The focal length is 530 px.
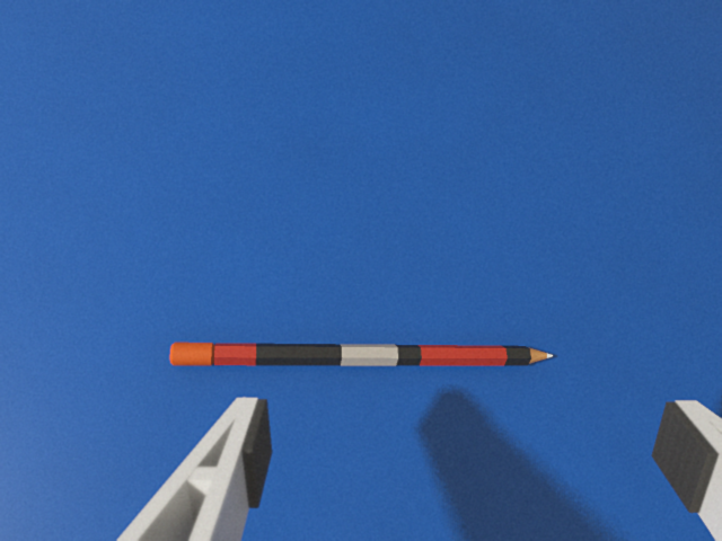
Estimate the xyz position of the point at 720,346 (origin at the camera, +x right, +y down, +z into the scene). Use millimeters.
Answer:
(161, 34, 238)

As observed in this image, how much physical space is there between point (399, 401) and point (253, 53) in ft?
0.553

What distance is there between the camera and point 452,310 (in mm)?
216

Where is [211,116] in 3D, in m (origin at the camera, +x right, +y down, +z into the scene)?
(-0.064, -0.066, 0.227)

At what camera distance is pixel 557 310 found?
227 mm

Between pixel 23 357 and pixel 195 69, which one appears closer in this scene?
pixel 23 357

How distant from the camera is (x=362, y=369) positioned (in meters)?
0.199

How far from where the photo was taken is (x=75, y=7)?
9.20 inches

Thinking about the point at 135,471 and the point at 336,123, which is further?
the point at 336,123

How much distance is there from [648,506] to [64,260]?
0.235 meters

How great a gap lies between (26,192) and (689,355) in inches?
10.96

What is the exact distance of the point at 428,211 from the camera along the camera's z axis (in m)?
0.232

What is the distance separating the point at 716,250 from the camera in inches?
10.18

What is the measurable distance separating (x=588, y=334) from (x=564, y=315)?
0.013m

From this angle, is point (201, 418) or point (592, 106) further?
point (592, 106)

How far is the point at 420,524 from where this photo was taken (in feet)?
0.600

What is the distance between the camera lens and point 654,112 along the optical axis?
0.287 meters

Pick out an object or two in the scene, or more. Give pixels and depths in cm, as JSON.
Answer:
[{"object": "pencil", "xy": [350, 354], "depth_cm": 19.3}]
